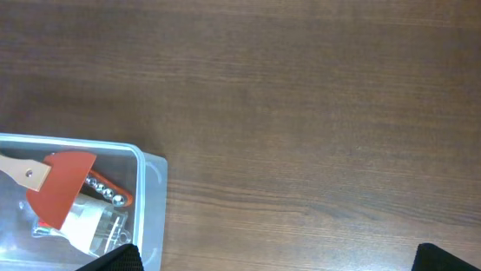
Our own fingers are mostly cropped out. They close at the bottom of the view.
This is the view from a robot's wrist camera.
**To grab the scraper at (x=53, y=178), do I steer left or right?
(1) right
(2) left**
(2) left

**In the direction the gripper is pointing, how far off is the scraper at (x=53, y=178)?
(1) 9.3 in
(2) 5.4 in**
(1) 9.3 in

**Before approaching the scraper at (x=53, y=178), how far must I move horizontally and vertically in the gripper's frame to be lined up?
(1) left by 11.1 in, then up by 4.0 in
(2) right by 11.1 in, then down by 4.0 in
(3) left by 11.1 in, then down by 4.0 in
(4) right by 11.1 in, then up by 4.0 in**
(3) left by 11.1 in, then down by 4.0 in

